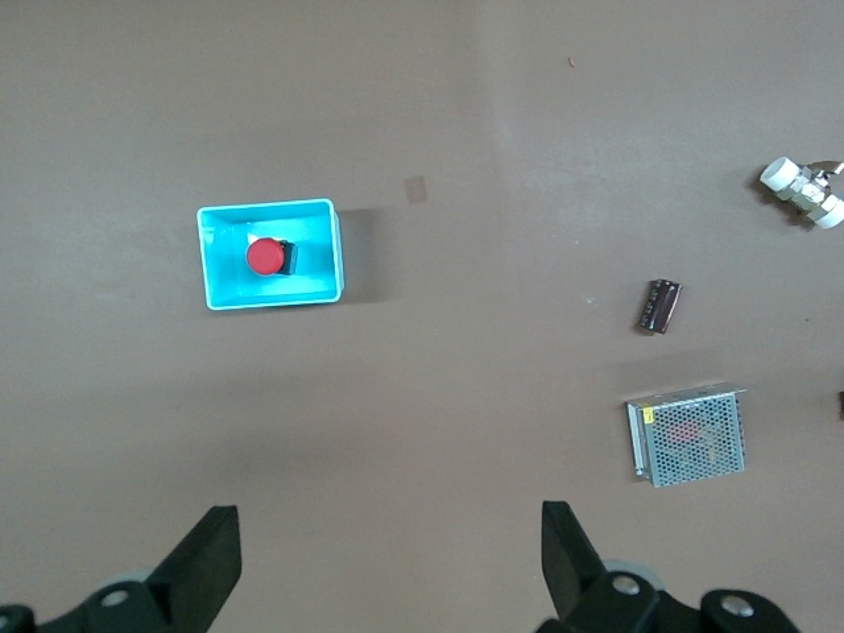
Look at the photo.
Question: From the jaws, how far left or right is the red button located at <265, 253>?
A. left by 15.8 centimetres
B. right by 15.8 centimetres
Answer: A

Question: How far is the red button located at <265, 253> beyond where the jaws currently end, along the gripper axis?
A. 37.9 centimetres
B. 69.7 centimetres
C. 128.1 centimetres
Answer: A

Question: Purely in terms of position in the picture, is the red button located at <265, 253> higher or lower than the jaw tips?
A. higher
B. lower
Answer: A

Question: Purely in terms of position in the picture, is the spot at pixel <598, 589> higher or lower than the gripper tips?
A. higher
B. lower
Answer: B

